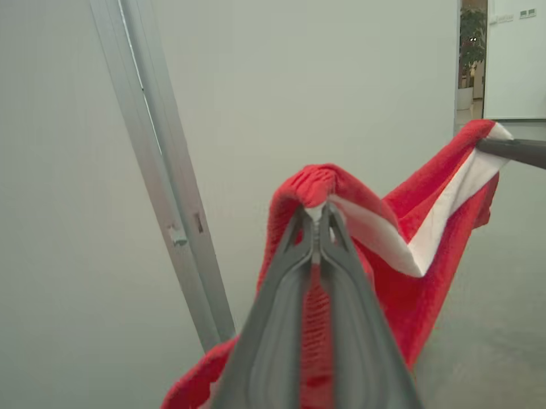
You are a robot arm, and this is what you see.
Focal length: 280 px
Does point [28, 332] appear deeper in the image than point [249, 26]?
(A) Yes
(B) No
B
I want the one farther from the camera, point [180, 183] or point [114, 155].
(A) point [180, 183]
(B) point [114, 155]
A
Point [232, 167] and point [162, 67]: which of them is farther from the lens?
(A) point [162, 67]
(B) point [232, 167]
B
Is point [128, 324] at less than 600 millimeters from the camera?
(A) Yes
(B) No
A
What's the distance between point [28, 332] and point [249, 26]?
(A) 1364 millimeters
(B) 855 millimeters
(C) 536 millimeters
C
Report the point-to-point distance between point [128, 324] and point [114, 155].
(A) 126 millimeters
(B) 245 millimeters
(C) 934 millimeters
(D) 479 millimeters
B
